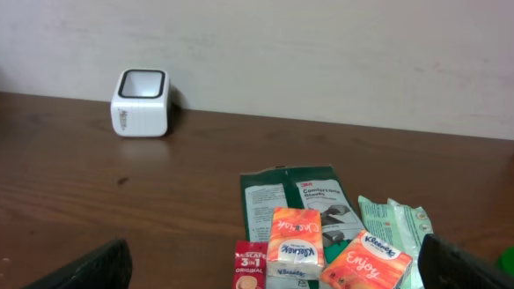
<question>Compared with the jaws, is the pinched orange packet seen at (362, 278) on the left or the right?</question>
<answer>Right</answer>
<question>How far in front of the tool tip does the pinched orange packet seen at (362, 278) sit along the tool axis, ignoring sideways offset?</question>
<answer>Approximately 102 mm</answer>
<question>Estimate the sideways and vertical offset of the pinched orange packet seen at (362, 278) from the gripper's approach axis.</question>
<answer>76 mm to the right and 119 mm down</answer>
